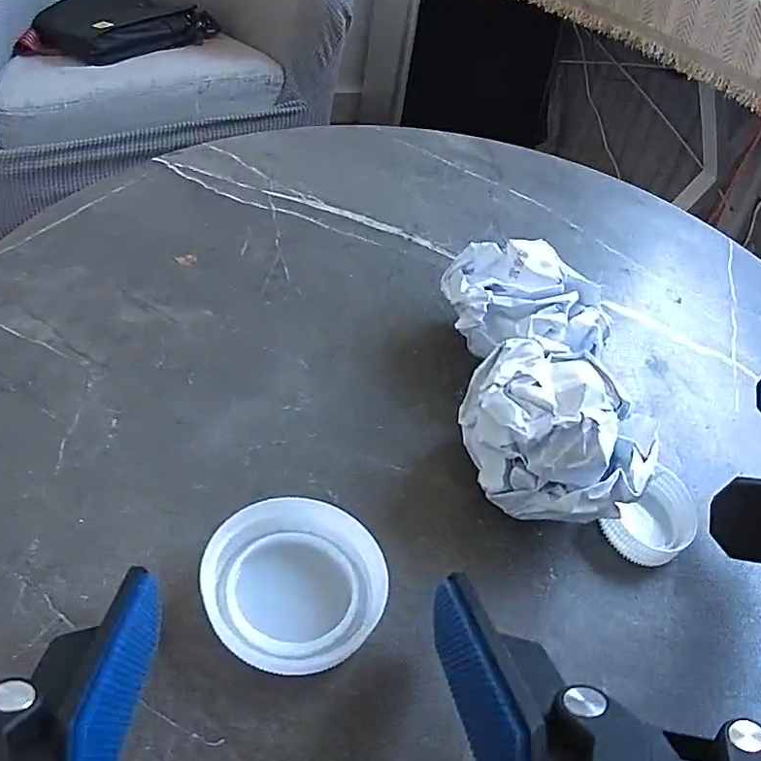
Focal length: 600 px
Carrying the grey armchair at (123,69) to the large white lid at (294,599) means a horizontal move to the right in the frame.
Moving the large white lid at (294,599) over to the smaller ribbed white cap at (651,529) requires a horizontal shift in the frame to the right.
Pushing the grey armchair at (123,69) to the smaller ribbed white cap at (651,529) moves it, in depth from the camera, closer
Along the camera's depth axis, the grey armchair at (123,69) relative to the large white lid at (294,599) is farther.
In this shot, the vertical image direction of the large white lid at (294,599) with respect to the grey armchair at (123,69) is down.
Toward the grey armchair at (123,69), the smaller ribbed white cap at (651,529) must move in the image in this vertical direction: up.
